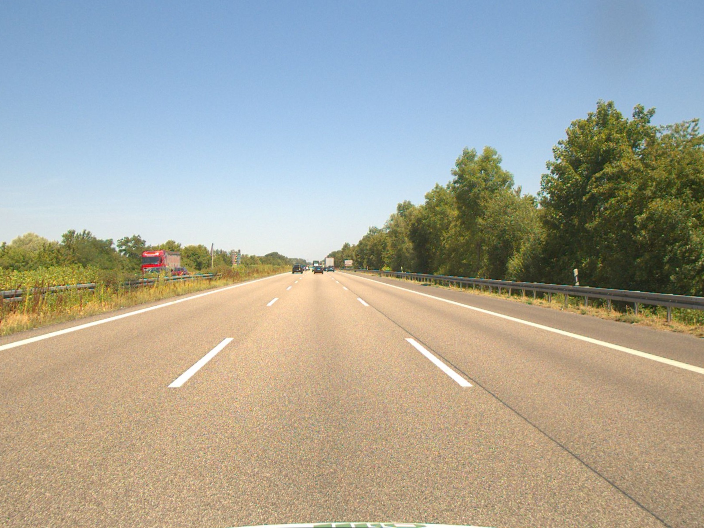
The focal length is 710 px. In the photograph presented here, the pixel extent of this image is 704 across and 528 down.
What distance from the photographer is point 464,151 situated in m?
53.2

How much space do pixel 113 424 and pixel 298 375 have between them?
11.3 ft

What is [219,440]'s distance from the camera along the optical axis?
6122mm

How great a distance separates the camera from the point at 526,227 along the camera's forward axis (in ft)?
138

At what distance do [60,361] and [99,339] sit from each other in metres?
3.34

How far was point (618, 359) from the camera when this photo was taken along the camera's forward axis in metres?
11.7

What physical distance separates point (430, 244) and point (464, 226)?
79.6 ft

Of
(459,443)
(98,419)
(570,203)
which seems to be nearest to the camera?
(459,443)

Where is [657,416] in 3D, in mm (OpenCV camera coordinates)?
(3096, 1475, 7297)

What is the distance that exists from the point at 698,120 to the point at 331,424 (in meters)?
34.9

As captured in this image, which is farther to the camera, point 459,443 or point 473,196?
point 473,196

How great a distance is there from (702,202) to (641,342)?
1297cm

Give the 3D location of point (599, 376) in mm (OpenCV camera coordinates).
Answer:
(3401, 1468, 9860)

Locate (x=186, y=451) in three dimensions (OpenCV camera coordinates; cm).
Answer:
(-135, 146, 578)

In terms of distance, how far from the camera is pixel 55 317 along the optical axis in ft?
62.9

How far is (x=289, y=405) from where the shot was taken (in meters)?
7.71

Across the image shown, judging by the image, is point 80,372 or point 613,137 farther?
point 613,137

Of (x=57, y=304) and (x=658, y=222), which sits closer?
(x=57, y=304)

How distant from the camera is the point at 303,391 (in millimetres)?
8603

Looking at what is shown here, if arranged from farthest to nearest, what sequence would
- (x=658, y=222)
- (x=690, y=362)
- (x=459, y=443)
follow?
(x=658, y=222) → (x=690, y=362) → (x=459, y=443)

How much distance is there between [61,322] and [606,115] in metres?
28.1

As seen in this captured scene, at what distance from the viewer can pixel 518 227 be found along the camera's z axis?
1659 inches

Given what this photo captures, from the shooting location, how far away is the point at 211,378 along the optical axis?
945 cm
